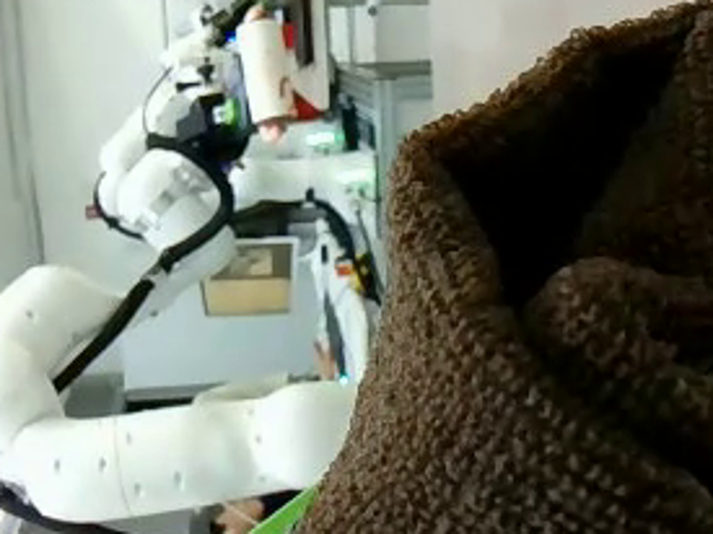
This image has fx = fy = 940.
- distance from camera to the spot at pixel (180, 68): 119.5 cm
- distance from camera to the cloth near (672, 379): 8.3 cm
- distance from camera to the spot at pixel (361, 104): 259.9 cm
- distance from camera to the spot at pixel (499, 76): 86.0 cm
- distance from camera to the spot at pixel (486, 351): 8.5 cm
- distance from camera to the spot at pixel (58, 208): 605.2 cm
